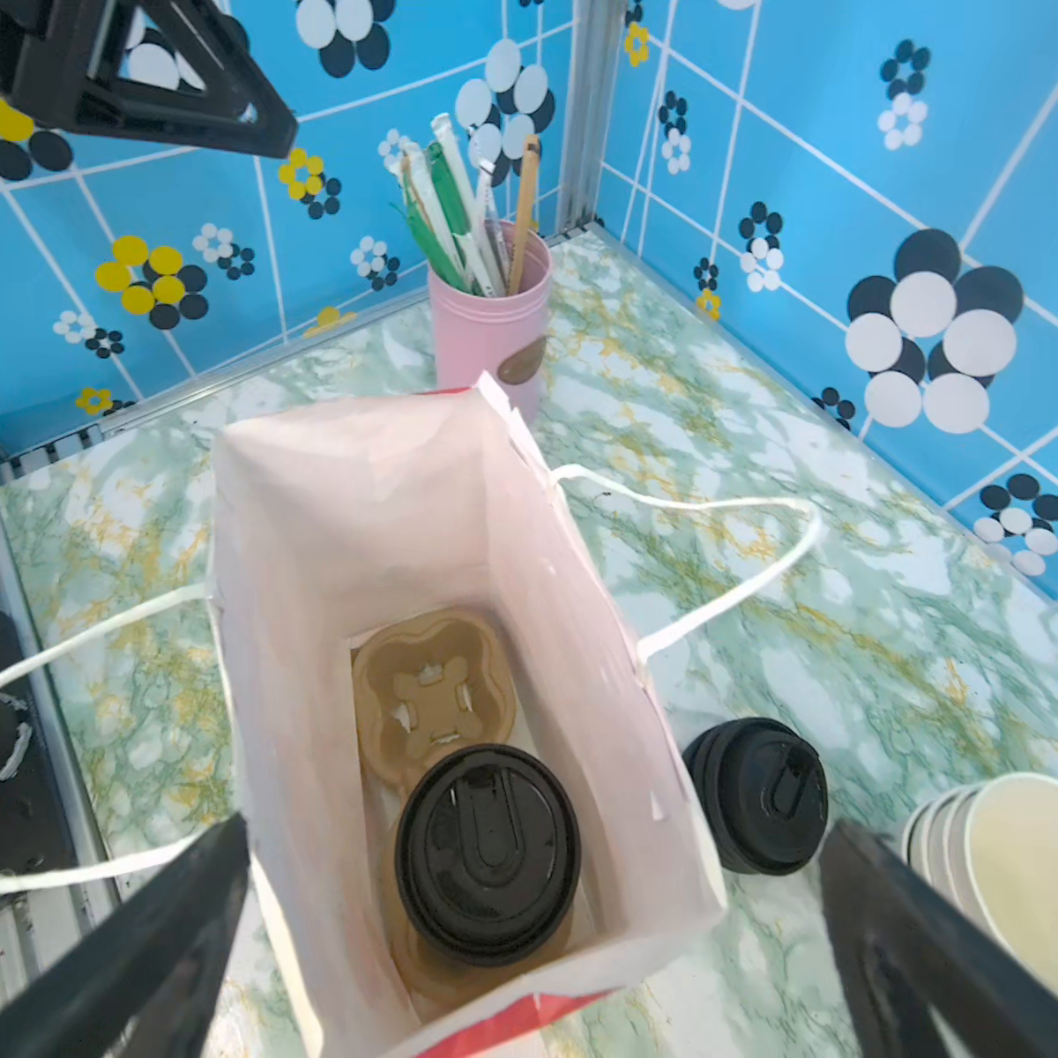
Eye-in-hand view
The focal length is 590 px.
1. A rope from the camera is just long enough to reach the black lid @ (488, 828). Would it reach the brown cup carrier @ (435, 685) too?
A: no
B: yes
A
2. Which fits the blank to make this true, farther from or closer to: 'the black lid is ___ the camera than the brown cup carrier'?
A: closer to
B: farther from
A
